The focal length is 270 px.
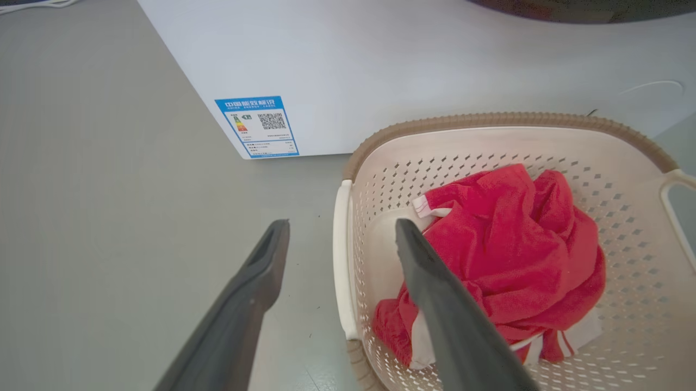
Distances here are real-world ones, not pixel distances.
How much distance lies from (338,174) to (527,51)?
0.253m

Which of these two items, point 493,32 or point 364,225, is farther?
point 364,225

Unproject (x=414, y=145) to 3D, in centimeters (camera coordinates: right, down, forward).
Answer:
(6.6, -4.0, 25.2)

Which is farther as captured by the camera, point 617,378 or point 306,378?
point 306,378

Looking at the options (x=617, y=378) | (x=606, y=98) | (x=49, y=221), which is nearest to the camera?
(x=617, y=378)

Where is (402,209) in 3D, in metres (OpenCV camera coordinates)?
(0.074, 0.028, 0.341)

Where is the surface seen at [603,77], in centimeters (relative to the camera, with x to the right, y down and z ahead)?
(25.9, -11.0, 25.1)

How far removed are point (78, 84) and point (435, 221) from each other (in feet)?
2.313

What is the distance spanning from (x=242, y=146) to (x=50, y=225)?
348 mm

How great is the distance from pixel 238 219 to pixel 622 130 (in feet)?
1.435

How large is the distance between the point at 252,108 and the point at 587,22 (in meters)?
0.289

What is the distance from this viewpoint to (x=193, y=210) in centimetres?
38.5

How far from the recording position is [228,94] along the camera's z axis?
267mm

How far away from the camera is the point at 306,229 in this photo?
358 millimetres

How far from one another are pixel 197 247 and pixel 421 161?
0.313m

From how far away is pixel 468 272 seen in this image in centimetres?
26.2

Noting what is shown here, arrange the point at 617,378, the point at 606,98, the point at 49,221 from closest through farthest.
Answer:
the point at 617,378, the point at 606,98, the point at 49,221

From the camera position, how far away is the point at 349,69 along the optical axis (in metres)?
0.242

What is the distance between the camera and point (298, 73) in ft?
0.809

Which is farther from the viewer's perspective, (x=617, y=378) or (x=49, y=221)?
(x=49, y=221)

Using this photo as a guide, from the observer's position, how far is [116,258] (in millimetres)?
362

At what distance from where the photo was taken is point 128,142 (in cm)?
44.5

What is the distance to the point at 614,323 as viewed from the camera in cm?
24.0
